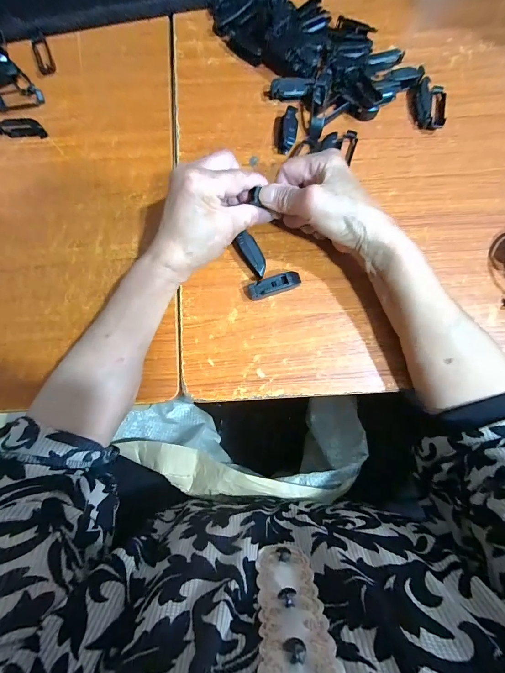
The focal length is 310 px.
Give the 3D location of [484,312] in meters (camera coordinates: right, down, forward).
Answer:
(0.248, -0.025, 0.333)

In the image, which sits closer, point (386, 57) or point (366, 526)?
point (366, 526)

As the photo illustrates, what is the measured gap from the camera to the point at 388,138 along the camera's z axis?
0.362 metres

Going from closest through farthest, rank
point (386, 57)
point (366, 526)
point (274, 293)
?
point (366, 526) → point (274, 293) → point (386, 57)

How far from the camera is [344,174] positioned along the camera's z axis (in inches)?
10.55

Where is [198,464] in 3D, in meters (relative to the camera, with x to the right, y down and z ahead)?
(-0.063, 0.148, 0.360)

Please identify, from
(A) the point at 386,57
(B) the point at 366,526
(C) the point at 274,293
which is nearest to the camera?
(B) the point at 366,526

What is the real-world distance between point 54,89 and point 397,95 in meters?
0.409

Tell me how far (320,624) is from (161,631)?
90 mm

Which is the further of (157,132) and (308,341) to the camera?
(157,132)

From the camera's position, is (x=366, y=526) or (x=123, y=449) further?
(x=123, y=449)

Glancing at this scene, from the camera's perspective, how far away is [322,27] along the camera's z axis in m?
0.370

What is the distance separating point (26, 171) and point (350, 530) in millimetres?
502

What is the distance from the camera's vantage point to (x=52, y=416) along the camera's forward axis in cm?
26.2

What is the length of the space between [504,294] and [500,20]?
34.9 centimetres

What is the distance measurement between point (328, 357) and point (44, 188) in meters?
0.378

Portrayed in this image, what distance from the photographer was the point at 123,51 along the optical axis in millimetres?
385

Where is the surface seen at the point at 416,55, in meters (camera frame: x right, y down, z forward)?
(0.198, -0.338, 0.375)

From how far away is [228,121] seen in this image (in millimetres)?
364

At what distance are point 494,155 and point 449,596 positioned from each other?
432mm

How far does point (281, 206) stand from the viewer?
0.287m

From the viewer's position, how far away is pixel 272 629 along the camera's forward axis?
0.175 m

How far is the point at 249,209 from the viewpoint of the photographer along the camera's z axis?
0.991 ft
